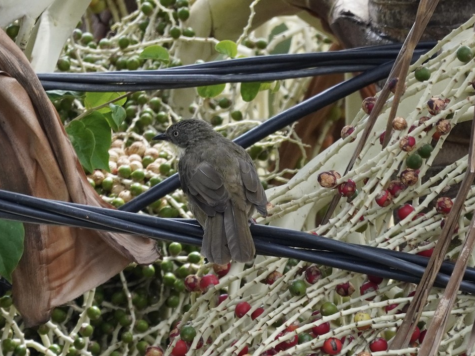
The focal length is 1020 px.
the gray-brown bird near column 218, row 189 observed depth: 1.21 m
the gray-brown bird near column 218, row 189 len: 0.18 m
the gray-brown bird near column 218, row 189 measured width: 0.09 m
